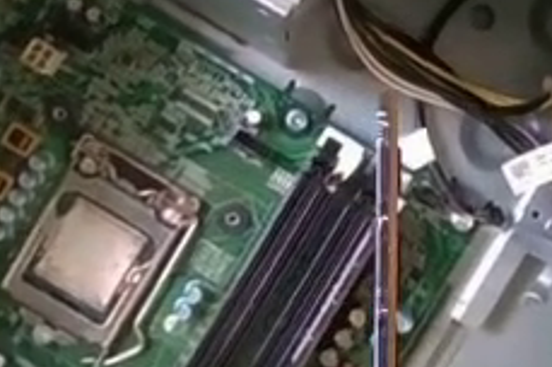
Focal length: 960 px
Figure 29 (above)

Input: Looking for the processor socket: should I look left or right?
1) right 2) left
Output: 2)
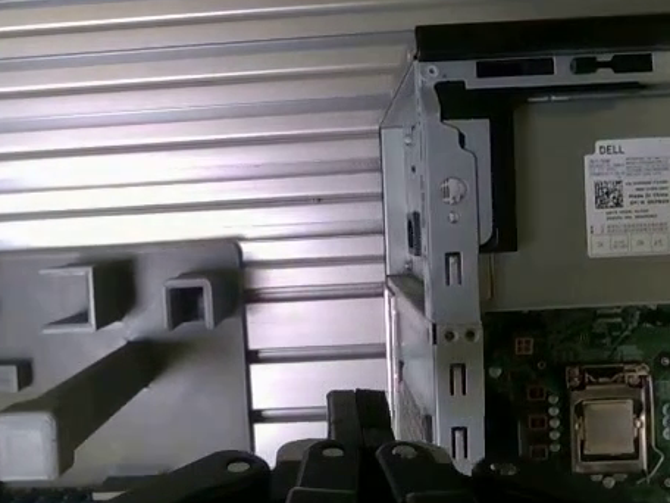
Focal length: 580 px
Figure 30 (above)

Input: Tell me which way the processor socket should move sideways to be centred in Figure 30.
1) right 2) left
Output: 2)
